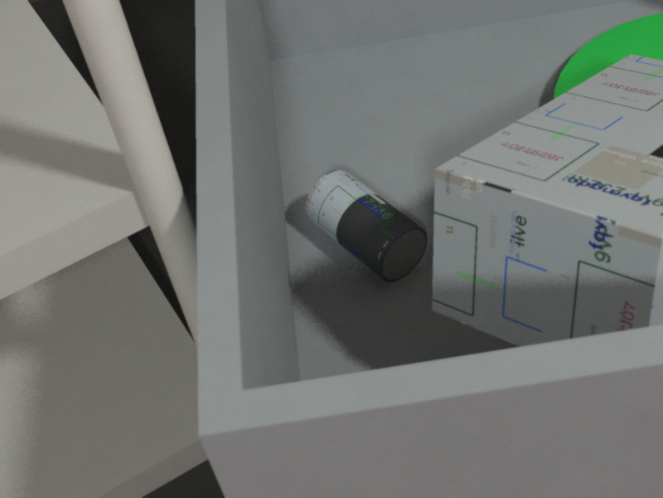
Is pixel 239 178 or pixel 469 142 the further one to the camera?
pixel 469 142

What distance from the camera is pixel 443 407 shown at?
0.268 m

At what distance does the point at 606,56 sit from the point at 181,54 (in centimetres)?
28.2

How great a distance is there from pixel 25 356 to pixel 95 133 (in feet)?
0.573

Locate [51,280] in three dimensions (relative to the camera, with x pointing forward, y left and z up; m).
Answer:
(0.524, 0.149, -0.017)

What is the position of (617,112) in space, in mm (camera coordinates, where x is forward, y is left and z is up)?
(423, -123, 59)

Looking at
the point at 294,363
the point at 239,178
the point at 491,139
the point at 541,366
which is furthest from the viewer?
the point at 294,363

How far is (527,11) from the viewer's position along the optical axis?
64.1 centimetres

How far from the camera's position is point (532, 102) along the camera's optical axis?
0.590 metres

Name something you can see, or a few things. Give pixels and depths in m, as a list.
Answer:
- box (558, 216): 0.352 m

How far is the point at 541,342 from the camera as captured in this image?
0.381 metres

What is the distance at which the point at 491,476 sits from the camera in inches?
11.75

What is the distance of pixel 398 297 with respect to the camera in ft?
1.651

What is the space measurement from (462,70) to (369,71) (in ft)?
0.195

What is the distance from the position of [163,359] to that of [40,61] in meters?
0.158

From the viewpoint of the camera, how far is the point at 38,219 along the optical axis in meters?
0.335

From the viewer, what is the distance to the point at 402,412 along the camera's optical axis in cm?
26.7

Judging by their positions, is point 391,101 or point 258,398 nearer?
point 258,398
